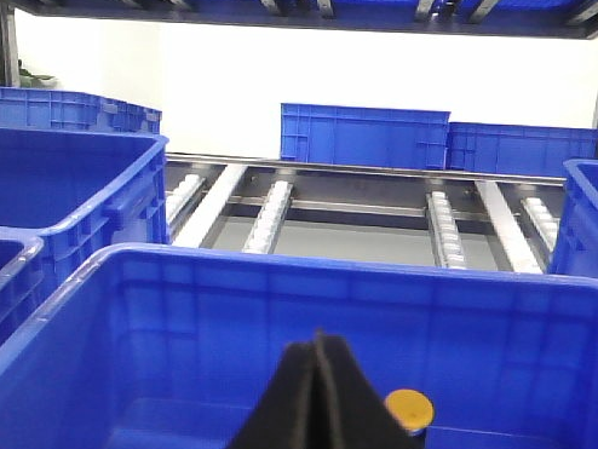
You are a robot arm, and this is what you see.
Is the gap between the camera and the spot at 358,127 smaller than 700 millimeters? Answer in JSON.
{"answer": false}
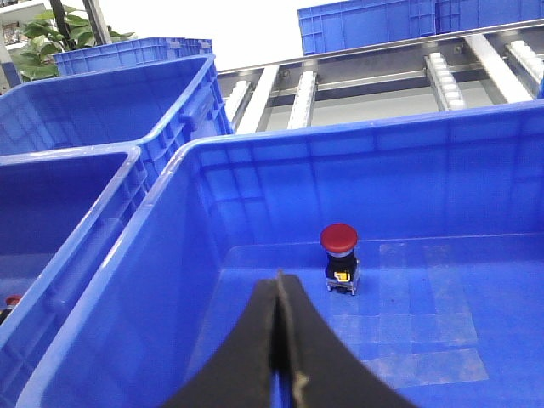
Is the gap between the camera and the spot at 201,292 smaller than 200 millimeters? Answer in JSON.
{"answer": false}
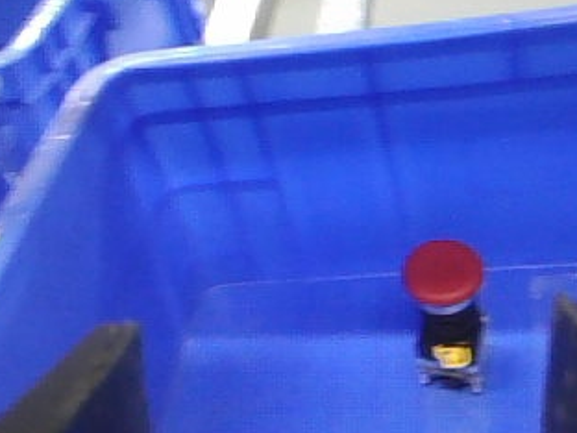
Is the gap between the camera and the spot at 370,391 smaller than 300 millimeters? Answer in JSON.
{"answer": false}
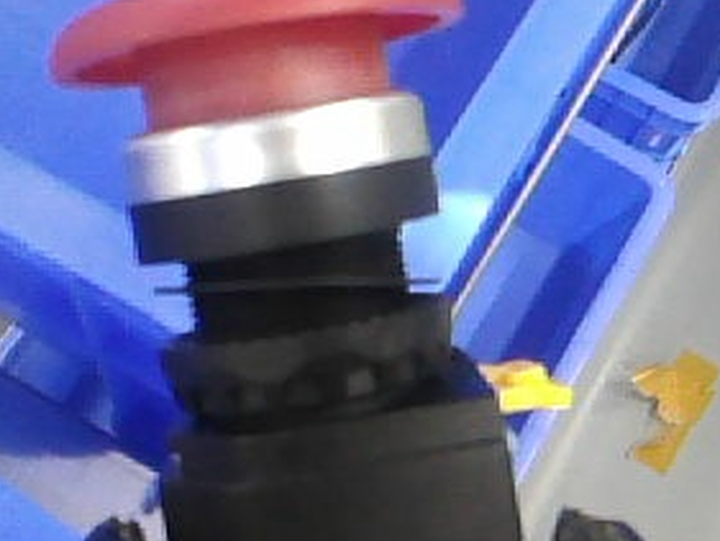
Is the gap between the camera and the spot at 44,62 smaller than 200 millimeters? Answer in JSON.
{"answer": false}
